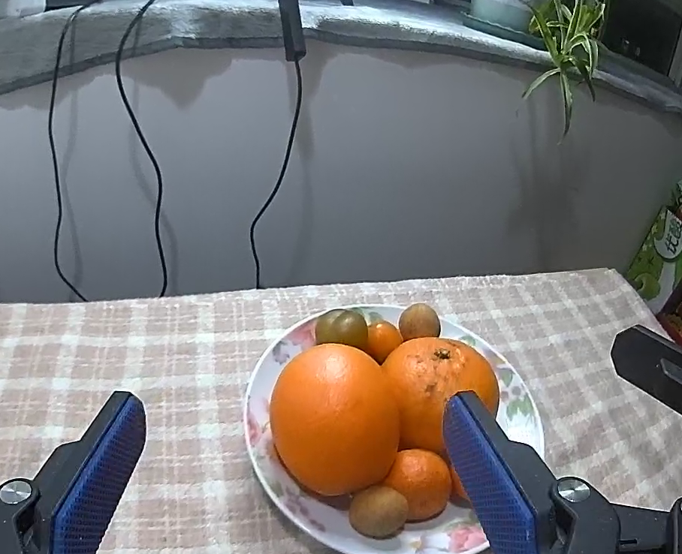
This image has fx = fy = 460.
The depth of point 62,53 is 13 inches.
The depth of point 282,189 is 20 inches.
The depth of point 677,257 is 28 inches.
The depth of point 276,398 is 9 inches.
